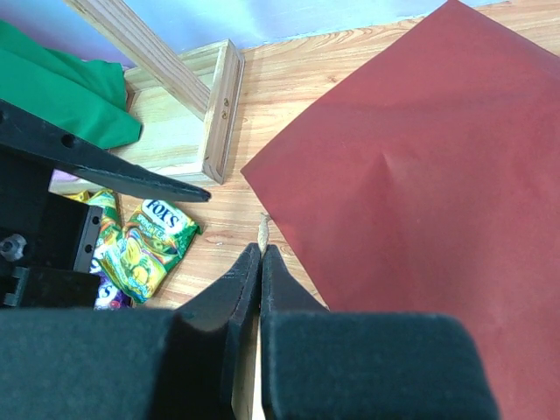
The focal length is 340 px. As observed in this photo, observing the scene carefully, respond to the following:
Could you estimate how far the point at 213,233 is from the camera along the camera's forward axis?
1.649 feet

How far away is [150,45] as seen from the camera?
419 mm

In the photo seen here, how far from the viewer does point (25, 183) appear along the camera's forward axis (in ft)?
0.608

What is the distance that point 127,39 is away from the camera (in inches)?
15.34

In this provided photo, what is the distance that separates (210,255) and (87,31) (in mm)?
495

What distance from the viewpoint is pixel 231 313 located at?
0.243 feet

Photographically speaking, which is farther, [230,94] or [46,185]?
[230,94]

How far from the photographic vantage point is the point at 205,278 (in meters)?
0.483

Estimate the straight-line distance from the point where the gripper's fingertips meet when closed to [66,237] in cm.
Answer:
15.0

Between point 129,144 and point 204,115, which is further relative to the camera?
point 129,144

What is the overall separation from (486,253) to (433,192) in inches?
3.19

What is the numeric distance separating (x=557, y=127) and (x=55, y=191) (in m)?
0.784

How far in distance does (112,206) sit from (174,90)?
258 millimetres

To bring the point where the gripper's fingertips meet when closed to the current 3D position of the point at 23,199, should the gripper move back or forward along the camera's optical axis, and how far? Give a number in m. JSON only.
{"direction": "forward", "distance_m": 0.035}

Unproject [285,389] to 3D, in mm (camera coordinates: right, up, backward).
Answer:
(1, -15, -29)

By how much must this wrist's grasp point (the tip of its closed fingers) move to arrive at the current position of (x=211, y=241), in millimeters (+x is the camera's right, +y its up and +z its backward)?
(-90, -29, -350)

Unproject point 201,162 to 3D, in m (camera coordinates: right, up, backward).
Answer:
(-0.108, 0.064, -0.484)

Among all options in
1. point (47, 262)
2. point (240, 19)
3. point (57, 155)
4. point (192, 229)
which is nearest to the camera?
point (57, 155)

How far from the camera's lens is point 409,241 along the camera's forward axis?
0.374 meters

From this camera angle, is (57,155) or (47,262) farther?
(47,262)

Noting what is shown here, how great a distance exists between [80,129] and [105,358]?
2.237ft

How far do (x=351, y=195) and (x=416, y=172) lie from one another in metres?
0.078

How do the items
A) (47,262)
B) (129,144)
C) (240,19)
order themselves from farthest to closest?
(129,144)
(240,19)
(47,262)

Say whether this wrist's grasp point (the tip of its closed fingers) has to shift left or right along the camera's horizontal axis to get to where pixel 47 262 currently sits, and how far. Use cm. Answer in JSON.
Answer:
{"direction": "left", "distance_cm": 13.6}

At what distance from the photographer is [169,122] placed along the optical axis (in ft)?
2.042

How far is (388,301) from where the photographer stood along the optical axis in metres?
0.364

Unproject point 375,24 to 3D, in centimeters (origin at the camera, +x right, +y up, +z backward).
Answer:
(14.4, 27.0, -49.6)
